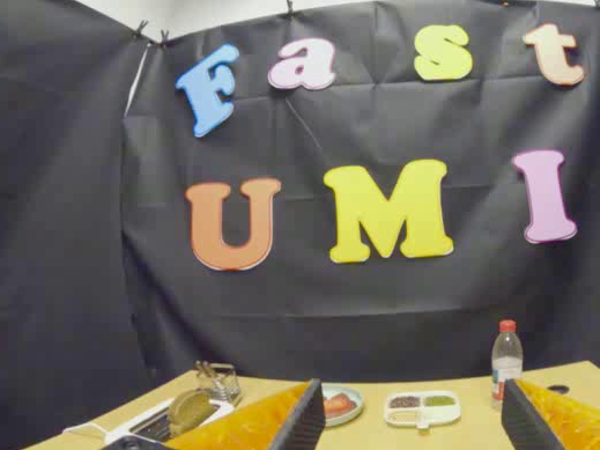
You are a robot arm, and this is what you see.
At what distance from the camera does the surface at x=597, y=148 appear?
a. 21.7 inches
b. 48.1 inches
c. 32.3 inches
c
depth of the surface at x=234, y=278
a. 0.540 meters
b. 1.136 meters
b
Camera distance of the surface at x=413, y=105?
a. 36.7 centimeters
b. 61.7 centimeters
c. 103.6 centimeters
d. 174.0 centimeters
c
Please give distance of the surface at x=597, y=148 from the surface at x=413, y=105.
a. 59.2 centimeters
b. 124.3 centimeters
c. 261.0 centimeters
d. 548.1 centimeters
a
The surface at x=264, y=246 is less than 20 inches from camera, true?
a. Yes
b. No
b
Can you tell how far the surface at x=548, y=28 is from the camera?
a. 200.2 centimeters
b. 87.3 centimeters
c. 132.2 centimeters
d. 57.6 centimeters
b
